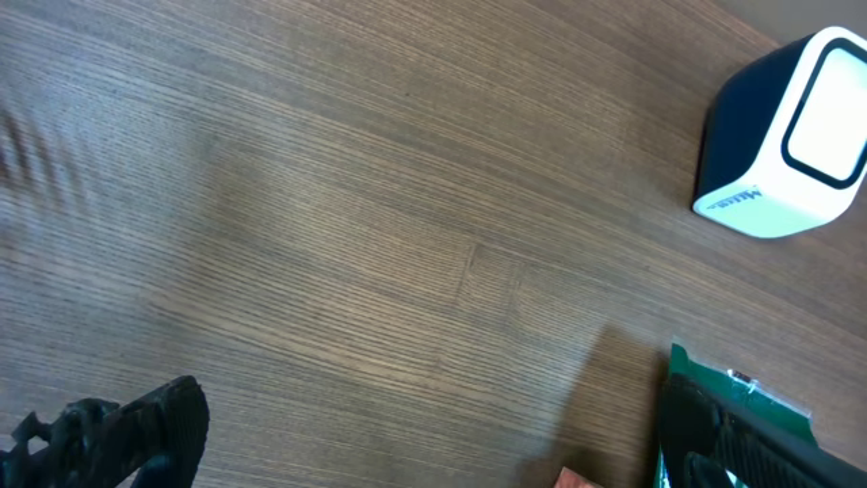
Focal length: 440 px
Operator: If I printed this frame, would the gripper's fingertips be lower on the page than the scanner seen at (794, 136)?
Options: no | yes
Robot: yes
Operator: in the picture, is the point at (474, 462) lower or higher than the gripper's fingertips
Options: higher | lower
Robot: lower
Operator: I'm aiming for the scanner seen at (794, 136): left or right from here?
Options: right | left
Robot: right
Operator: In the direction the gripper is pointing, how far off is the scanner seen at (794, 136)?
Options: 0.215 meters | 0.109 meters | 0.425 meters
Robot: 0.215 meters
